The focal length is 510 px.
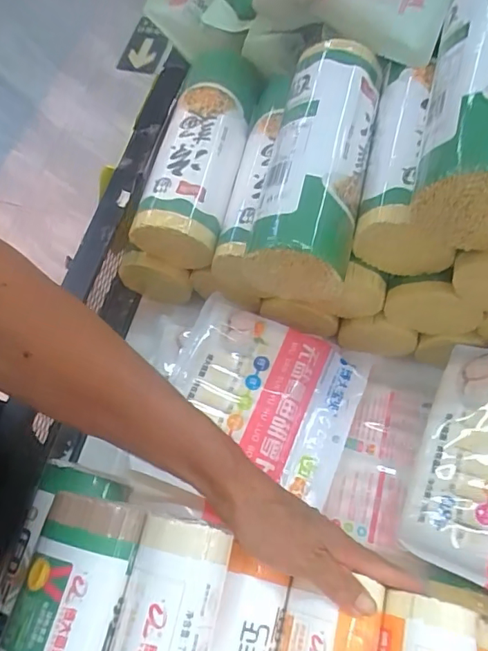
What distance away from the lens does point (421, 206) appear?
1.215ft

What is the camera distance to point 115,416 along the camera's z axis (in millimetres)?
320

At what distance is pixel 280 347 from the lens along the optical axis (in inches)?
20.66

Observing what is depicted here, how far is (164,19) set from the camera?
52.9cm

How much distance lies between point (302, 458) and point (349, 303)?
6.12 inches

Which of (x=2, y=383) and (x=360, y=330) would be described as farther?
(x=360, y=330)

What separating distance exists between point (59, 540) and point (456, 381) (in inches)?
14.52

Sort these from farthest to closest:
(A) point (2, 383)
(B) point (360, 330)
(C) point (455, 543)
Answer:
(B) point (360, 330) → (C) point (455, 543) → (A) point (2, 383)

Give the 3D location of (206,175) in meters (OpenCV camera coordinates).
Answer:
(-0.038, -0.150, 0.507)

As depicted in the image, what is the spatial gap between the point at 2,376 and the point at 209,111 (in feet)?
1.137

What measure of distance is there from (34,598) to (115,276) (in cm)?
37.1

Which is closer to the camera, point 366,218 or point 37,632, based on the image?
point 37,632

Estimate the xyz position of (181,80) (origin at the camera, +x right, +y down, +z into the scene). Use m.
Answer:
(-0.077, -0.301, 0.626)

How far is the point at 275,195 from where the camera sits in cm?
41.6

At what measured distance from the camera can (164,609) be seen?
0.288 m

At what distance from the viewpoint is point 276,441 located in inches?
19.29

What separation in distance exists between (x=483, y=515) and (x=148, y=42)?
1.636 m

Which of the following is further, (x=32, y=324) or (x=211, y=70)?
(x=211, y=70)

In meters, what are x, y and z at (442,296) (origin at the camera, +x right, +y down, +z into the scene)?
(0.177, -0.026, 0.453)

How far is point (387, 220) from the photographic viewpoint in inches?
16.05

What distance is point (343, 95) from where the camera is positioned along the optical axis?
1.504ft

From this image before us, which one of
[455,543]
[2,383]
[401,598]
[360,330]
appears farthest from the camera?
[360,330]

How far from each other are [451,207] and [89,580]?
334 mm
